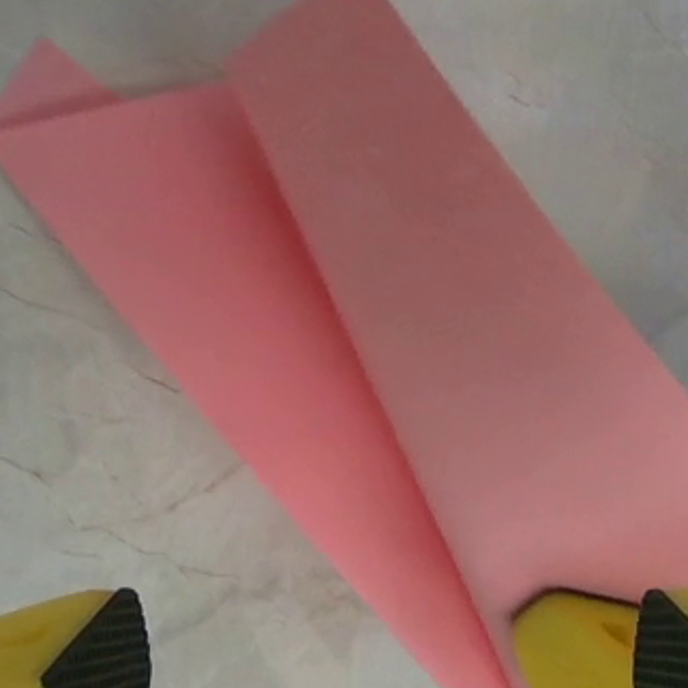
the pink sheet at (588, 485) left/right from fingers: right: 3.4 centimeters
the pink sheet offset from the fingertips along pointing direction: 4.6 centimeters
